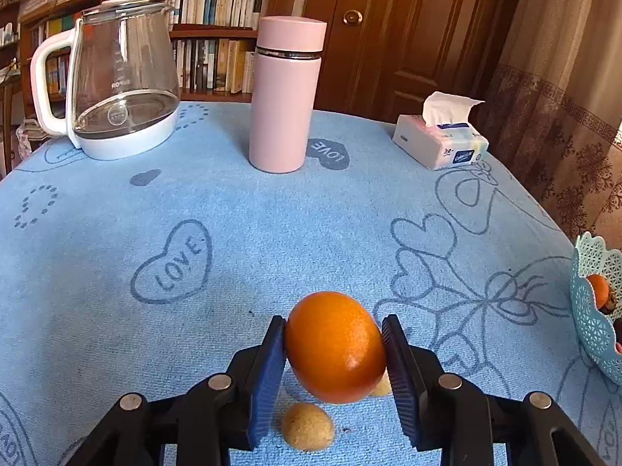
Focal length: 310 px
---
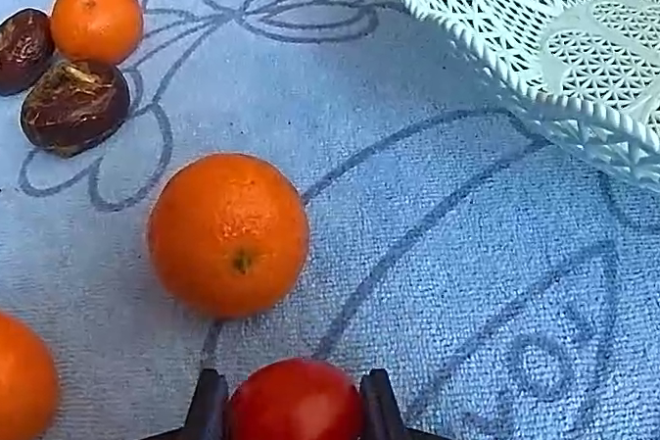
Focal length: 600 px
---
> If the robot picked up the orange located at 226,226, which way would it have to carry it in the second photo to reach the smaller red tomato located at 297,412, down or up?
down
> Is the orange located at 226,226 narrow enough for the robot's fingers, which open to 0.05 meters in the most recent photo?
yes
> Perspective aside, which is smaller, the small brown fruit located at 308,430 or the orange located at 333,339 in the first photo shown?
the small brown fruit
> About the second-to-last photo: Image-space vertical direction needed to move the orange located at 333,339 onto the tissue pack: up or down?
up
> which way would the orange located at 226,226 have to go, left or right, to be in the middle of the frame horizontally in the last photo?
right
